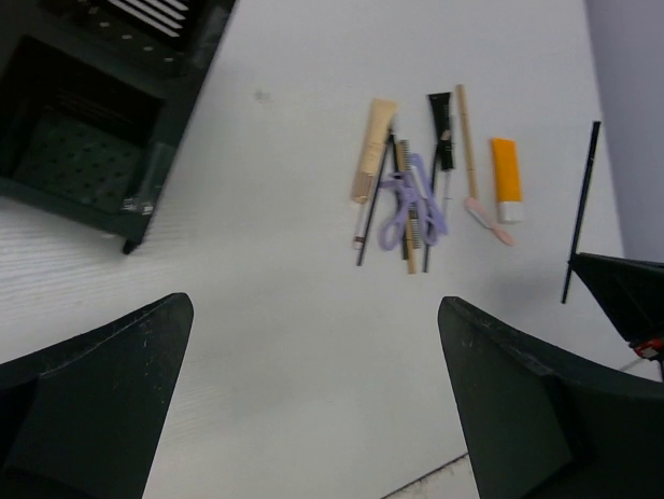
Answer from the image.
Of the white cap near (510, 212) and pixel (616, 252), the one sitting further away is pixel (616, 252).
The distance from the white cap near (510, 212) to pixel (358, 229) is 23.4 centimeters.
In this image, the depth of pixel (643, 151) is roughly 71.5 centimeters.
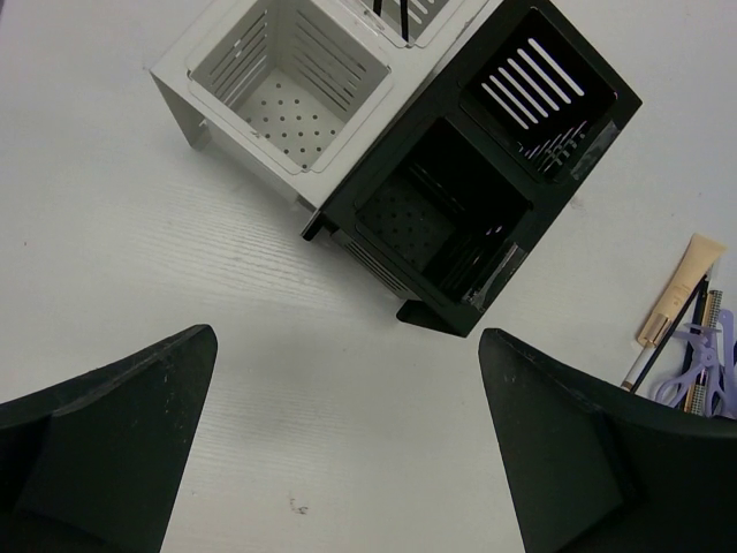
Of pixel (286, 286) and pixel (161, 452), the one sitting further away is pixel (286, 286).
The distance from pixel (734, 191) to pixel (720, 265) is 7.7 centimeters.
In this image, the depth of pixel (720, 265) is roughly 44.1 centimeters.
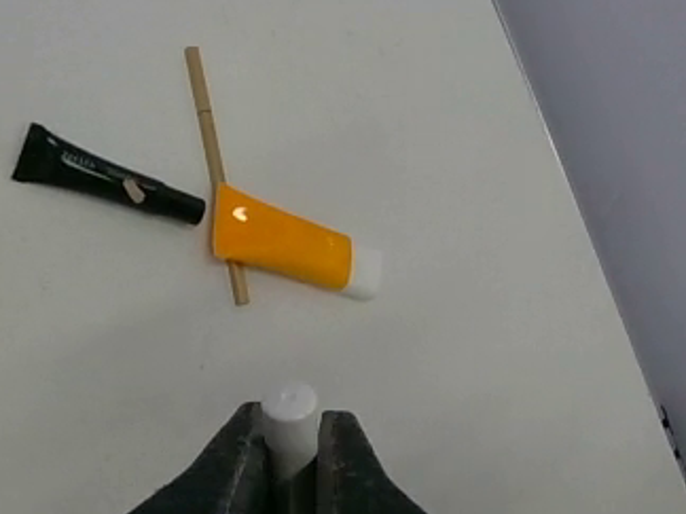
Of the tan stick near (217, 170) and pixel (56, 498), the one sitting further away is the tan stick near (217, 170).
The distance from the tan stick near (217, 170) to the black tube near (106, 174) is 7.6 centimeters.
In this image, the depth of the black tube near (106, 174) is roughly 41.2 centimeters.
